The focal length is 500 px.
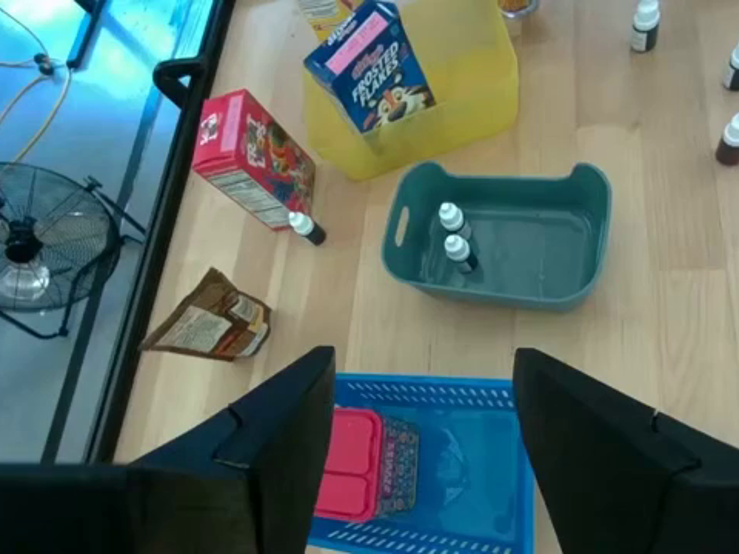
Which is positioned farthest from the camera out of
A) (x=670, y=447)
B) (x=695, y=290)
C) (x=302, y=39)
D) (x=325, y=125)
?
(x=302, y=39)

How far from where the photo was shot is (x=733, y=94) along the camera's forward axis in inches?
14.70

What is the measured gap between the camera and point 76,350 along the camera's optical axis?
5.974 ft

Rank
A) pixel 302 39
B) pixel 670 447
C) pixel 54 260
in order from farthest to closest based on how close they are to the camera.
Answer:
1. pixel 54 260
2. pixel 302 39
3. pixel 670 447

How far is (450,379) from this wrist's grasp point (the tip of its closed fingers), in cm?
22.4

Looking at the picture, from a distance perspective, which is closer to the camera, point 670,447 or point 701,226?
point 670,447

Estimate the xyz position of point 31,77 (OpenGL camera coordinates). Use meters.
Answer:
(-1.833, 1.081, -2.712)

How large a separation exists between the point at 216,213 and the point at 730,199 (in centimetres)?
47.2

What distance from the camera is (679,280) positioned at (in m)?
0.343

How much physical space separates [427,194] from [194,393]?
28.7 cm

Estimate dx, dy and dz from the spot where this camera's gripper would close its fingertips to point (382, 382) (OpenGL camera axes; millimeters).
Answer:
(-3, -53, -236)

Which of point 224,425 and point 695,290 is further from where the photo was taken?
point 695,290

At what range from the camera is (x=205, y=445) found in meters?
0.063

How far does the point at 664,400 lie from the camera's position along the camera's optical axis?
32.2cm

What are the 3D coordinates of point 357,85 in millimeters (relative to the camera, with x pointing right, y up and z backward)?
(-9, 151, -393)

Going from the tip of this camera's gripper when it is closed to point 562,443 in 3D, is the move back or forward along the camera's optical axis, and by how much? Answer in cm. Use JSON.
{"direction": "back", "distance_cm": 2.8}

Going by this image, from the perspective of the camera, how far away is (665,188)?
369 millimetres

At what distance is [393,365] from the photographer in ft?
1.333

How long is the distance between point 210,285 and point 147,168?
1.923 m

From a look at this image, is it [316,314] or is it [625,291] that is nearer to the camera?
[625,291]

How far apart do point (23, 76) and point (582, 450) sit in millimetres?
3455

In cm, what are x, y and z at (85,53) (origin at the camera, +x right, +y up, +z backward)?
(-149.3, 117.8, -262.7)

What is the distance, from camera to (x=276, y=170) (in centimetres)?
44.6

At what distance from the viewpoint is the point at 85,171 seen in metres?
2.229

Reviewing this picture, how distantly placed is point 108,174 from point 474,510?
2256mm

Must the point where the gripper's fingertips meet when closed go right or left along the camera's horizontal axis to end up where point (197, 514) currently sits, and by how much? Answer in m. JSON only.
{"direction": "left", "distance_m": 0.027}

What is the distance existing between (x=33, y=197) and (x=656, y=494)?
1.872m
